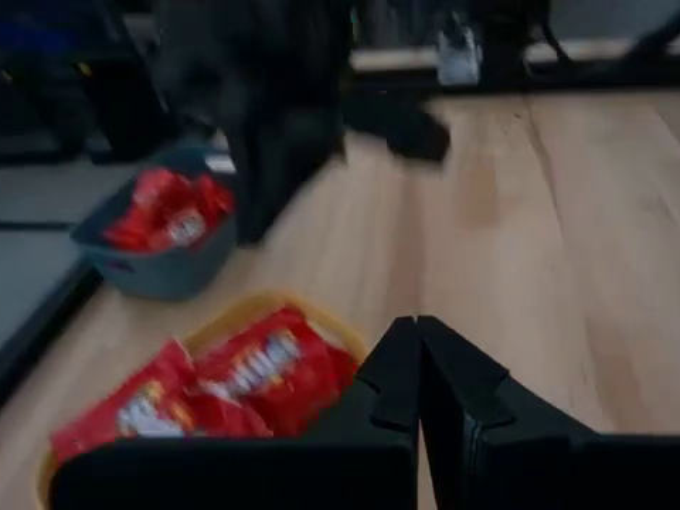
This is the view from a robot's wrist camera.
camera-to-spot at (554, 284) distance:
33.0 cm
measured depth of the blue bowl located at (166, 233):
36.2 cm
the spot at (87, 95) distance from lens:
224.4 cm
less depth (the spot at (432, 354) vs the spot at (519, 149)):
The spot at (432, 354)
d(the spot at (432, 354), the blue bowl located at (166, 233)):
32.0 cm
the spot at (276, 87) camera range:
23.7 cm
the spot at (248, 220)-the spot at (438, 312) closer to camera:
The spot at (248, 220)
